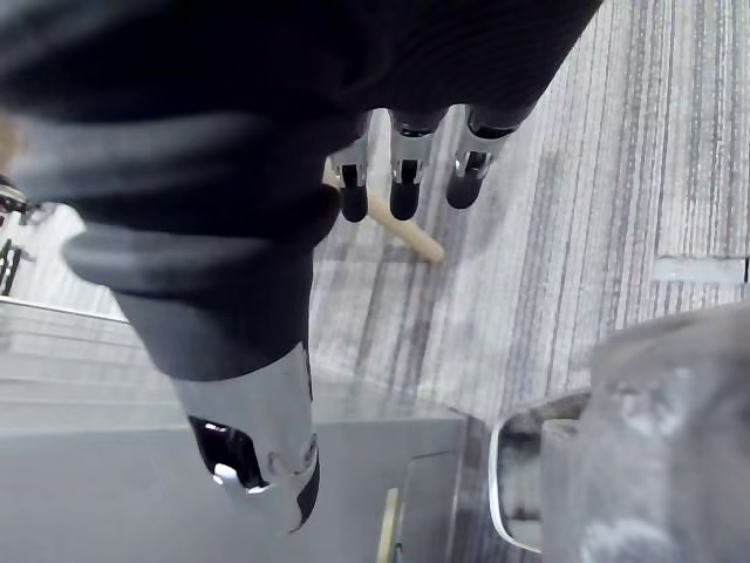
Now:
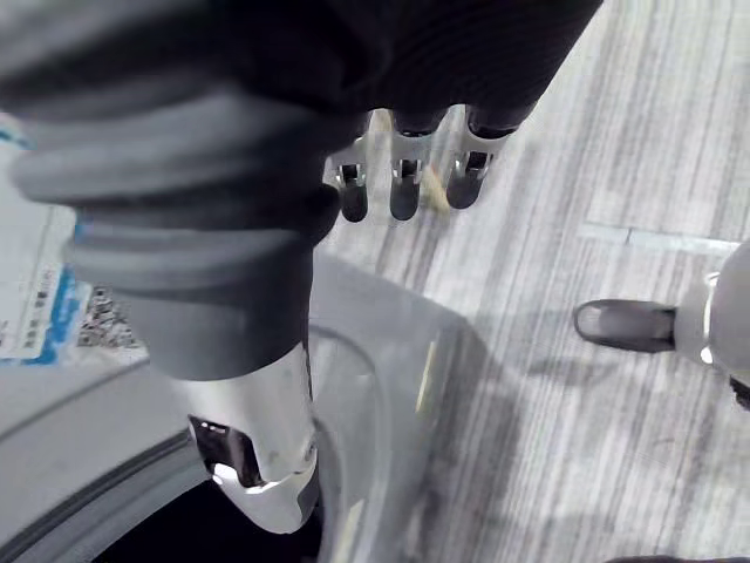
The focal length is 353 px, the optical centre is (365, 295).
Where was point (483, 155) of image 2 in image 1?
on the gripper
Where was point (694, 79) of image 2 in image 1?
out of view
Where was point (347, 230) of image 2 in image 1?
[330, 300]
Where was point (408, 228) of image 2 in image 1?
[396, 290]
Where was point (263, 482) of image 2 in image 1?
on the gripper
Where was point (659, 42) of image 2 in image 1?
out of view
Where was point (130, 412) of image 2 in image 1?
out of view
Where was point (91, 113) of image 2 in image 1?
on the gripper
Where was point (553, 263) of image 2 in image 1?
[613, 327]
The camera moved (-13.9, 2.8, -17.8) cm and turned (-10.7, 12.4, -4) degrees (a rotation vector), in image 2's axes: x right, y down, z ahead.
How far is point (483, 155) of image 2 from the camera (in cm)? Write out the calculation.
In image 1: it moves with the camera, so can't triangulate
Depth by eye ≈ 14.6 cm
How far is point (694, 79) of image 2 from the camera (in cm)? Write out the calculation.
In image 1: out of view, so can't triangulate
Depth by eye ≈ 50.8 cm
